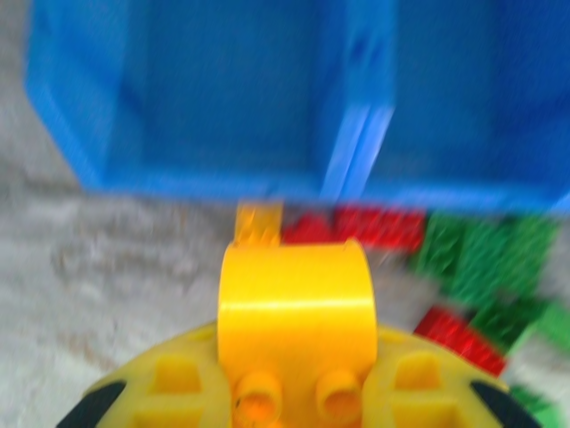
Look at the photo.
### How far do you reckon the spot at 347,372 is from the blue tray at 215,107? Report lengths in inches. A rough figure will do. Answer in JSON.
{"estimate_in": 9}

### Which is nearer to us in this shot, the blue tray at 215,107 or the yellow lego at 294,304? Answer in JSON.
{"estimate": "yellow lego"}

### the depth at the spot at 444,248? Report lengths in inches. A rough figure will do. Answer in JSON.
{"estimate_in": 10}

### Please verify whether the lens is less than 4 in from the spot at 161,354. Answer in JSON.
{"estimate": true}

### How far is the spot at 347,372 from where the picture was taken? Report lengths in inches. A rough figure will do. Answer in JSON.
{"estimate_in": 3}

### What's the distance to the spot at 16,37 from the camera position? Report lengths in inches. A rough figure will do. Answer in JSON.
{"estimate_in": 10}

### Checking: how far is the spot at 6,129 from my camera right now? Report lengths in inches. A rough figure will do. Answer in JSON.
{"estimate_in": 10}

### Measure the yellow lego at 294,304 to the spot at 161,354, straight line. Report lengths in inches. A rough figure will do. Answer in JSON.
{"estimate_in": 1}

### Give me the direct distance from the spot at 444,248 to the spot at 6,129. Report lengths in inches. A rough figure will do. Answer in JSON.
{"estimate_in": 13}

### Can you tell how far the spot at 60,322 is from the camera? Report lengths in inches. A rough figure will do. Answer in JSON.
{"estimate_in": 10}

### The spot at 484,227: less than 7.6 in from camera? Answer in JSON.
{"estimate": false}

